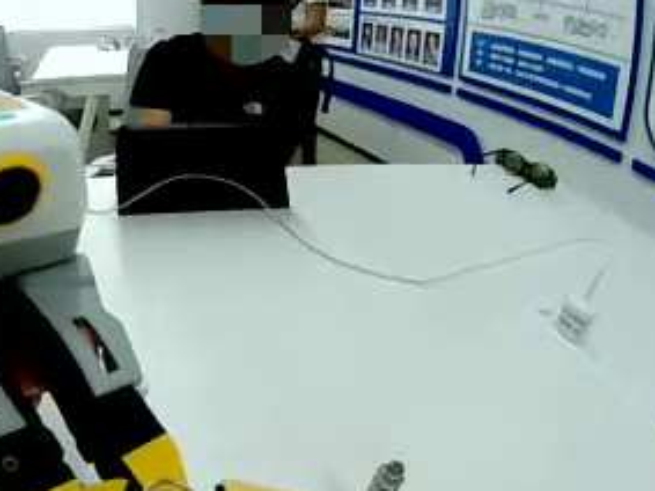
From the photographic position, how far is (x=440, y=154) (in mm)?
3109

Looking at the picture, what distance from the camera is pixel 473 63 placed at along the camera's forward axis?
269.2cm

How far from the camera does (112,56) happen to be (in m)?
2.502

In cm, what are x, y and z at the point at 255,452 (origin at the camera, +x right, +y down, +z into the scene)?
(-3.9, 13.0, 28.5)

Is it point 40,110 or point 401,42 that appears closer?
point 40,110

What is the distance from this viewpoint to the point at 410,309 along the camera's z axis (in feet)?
1.551

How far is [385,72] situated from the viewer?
135.73 inches

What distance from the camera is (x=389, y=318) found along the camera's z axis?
454mm

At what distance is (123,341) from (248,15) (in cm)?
90.7

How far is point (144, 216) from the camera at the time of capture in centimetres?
57.4

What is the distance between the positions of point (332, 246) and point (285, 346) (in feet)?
0.654

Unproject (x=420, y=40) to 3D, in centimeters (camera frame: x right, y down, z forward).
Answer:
(69.3, -133.9, 305.0)

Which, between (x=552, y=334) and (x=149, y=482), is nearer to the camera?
(x=149, y=482)

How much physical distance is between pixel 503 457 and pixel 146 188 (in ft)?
1.606

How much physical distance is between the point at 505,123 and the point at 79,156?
274.9cm

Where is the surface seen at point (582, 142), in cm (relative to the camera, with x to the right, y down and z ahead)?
(130.0, -48.8, 215.0)

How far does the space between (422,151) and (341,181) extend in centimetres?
260.3

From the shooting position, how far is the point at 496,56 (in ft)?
8.268

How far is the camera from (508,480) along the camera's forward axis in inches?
11.61

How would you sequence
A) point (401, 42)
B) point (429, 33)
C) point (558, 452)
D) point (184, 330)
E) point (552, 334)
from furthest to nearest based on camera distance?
1. point (401, 42)
2. point (429, 33)
3. point (552, 334)
4. point (184, 330)
5. point (558, 452)

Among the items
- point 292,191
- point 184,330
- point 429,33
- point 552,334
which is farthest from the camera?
point 429,33

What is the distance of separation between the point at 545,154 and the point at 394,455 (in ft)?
7.971

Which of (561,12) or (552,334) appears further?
(561,12)
